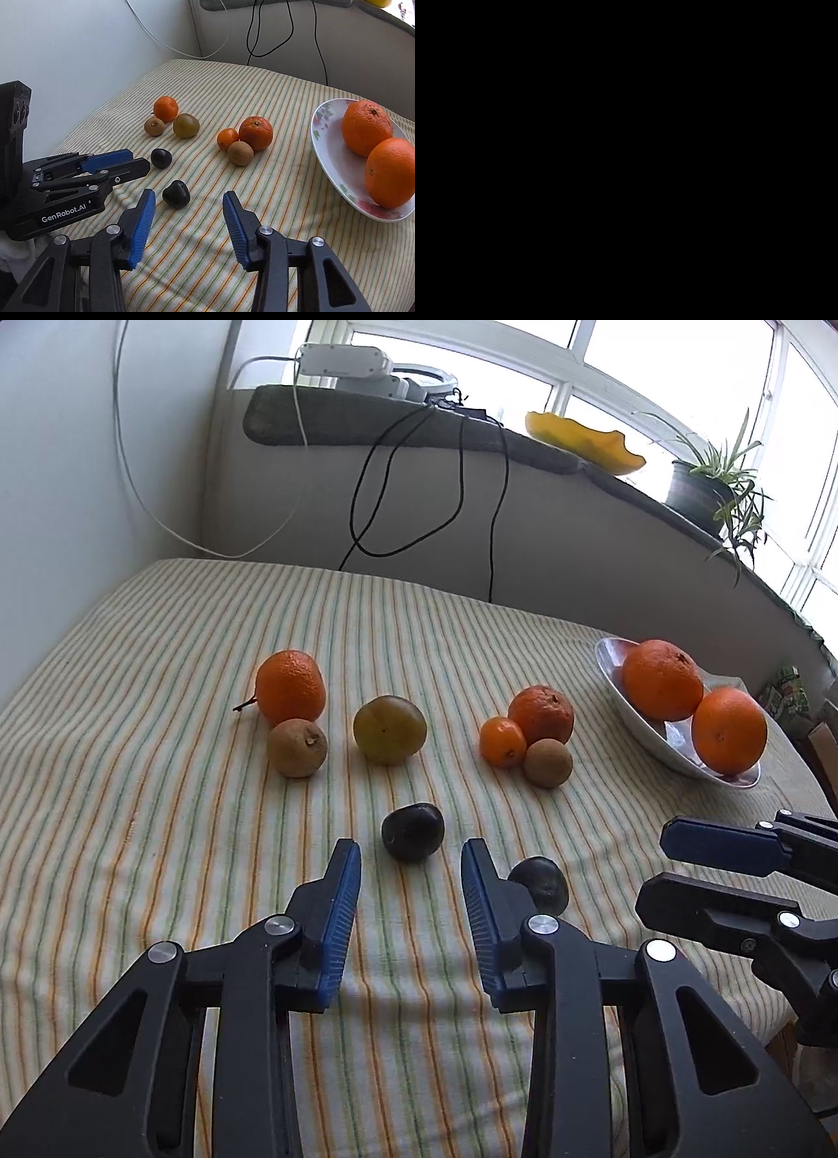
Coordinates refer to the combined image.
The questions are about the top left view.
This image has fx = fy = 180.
How wide does the dark plum at (x=161, y=157) measure?
0.025 meters.
Roughly how far is the white plate at (x=326, y=150) from the dark plum at (x=161, y=157) in the actual scene?
0.182 meters.
